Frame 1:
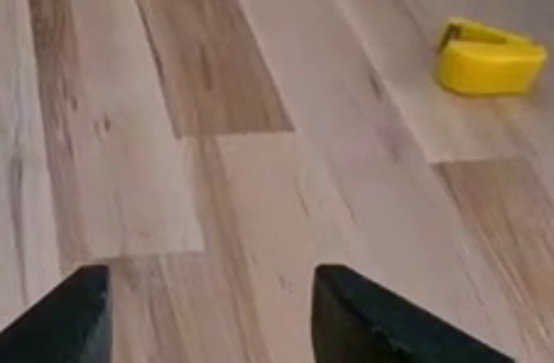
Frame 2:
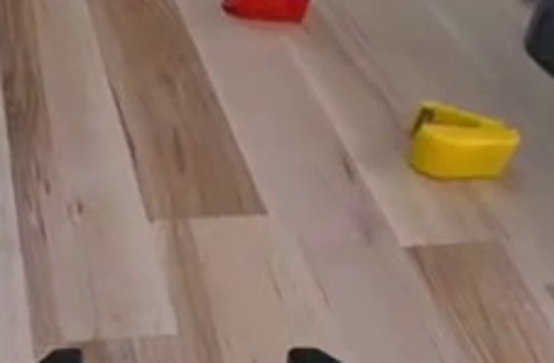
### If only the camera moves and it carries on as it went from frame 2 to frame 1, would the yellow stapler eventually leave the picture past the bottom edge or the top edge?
the top edge

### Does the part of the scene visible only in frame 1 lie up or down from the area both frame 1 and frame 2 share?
down

